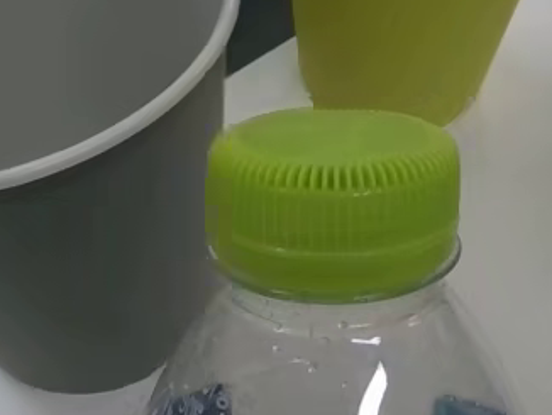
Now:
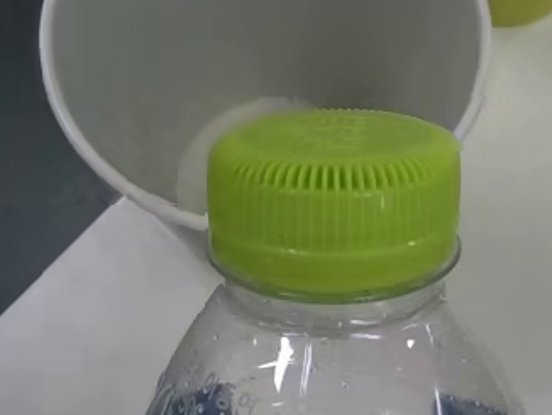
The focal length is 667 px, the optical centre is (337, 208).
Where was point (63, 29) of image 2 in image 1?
out of view
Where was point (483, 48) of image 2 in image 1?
[217, 27]
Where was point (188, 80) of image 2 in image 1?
out of view
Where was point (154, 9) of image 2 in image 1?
out of view
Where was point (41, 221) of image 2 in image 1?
out of view
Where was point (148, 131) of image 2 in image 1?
out of view
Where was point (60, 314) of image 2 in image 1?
out of view
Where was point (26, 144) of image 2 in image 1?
out of view
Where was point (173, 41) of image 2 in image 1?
out of view
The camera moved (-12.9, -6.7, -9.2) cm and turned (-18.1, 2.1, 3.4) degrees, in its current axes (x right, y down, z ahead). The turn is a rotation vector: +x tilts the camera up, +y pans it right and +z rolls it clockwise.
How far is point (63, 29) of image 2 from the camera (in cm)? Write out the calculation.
In image 1: out of view, so can't triangulate
Depth by eye: about 30.6 cm
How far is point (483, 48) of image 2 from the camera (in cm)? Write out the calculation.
In image 1: (217, 27)
Lens distortion: small
Without the rotation = (217, 27) rotated by (18.1, -2.1, -3.4) degrees = (152, -222)
Parallax in x = 152 - 483 = -331 px
Pixels from centre = 152 - 337 = -185 px
Depth = (focal length * move right - pixels from centre * move ahead) / parallax = (667 * (-12.9) - (-185) * (-9.2)) / (-331) = (-8604.3 - 1702) / (-331) = -10306.3 / (-331) = 31.1 cm
